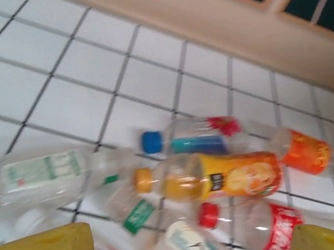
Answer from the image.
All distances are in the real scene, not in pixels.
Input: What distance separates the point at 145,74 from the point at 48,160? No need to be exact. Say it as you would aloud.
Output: ten inches
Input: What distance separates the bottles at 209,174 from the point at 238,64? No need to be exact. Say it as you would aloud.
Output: thirteen inches
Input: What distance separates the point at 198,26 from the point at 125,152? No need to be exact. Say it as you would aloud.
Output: fourteen inches
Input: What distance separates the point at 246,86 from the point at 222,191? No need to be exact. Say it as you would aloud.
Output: eleven inches
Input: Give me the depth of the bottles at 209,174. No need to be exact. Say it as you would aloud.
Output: fifteen inches
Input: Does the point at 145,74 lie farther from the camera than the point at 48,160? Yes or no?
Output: yes
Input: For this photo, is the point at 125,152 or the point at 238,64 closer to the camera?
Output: the point at 125,152
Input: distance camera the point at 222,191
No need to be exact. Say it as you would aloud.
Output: sixteen inches
